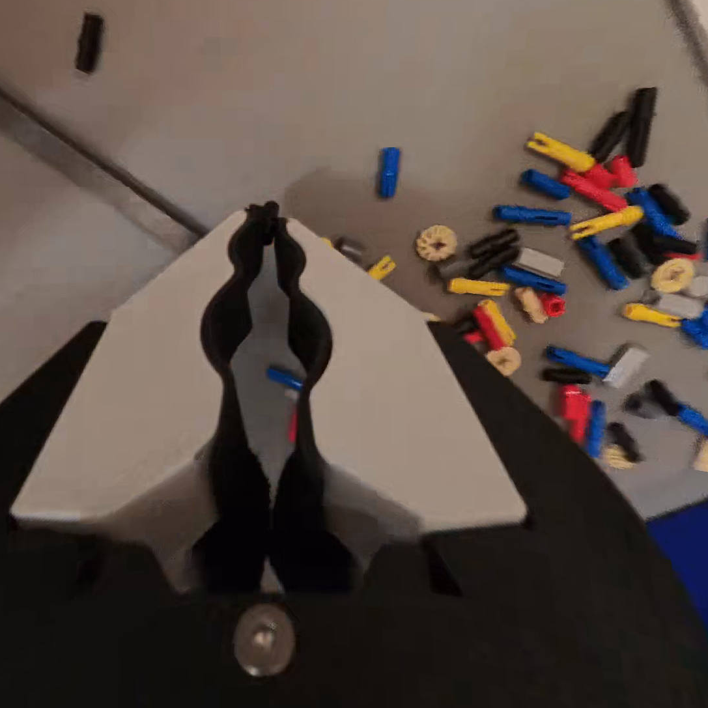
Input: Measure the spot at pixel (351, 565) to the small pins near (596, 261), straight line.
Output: I'd say 0.146m.
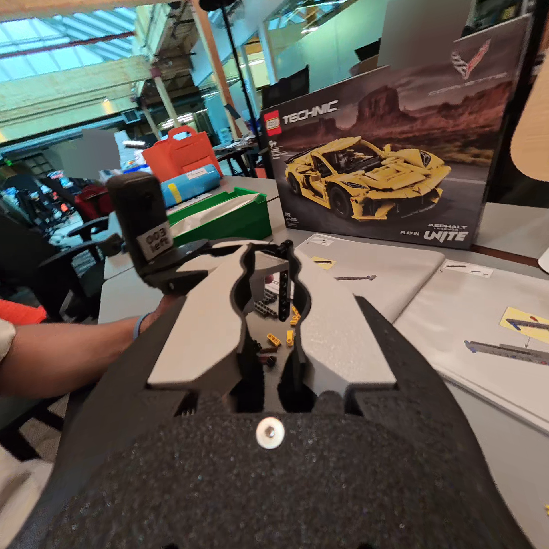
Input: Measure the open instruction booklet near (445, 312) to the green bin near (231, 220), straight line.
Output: I'd say 0.427m.
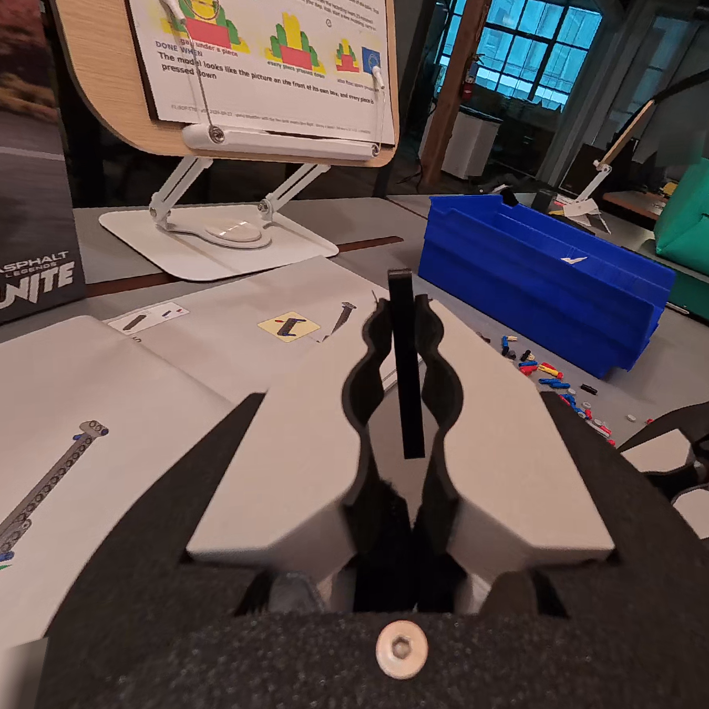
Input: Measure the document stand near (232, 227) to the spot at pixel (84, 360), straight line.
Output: I'd say 0.279m.
